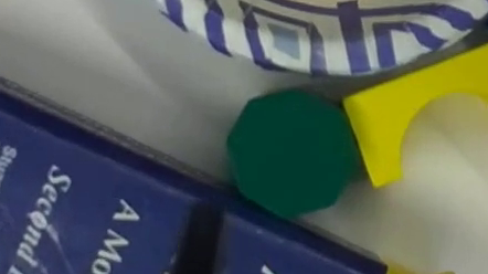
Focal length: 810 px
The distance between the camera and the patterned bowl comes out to ten inches.
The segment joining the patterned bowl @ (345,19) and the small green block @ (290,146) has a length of two inches.
